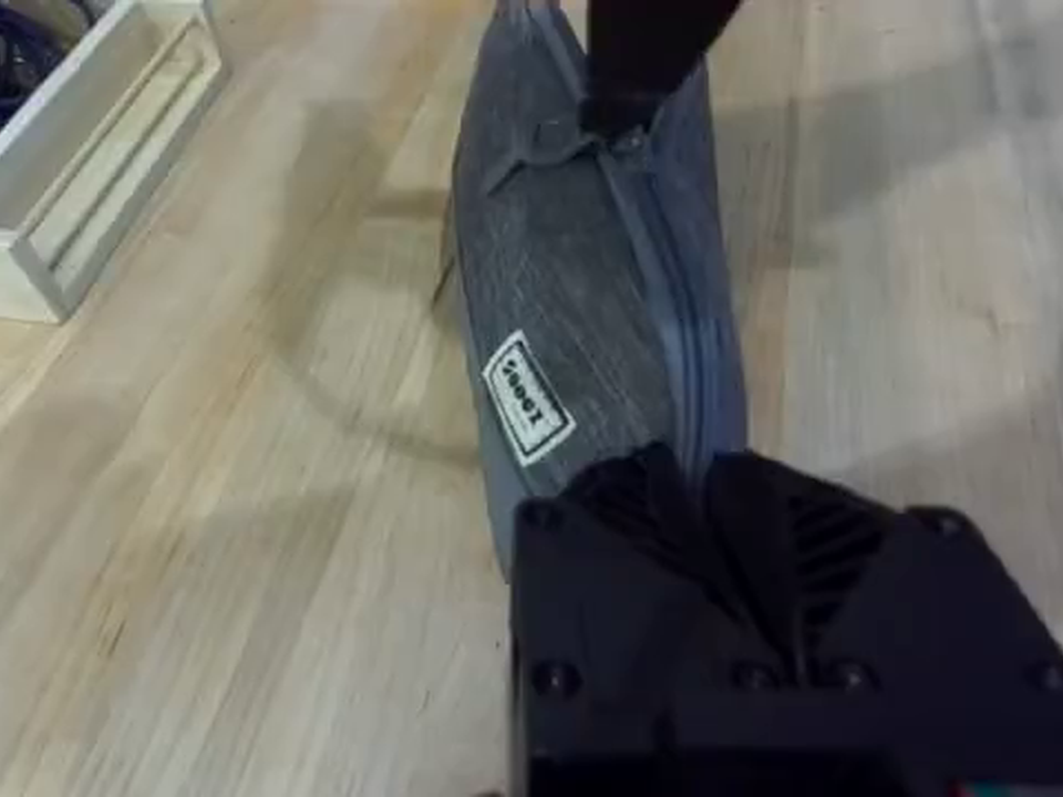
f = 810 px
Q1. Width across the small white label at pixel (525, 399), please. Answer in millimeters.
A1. 19 millimeters, roughly.

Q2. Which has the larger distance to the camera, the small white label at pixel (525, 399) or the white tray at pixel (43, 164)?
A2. The white tray, by depth.

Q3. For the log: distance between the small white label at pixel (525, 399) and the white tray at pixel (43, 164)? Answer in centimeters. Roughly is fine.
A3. About 25 centimeters apart.

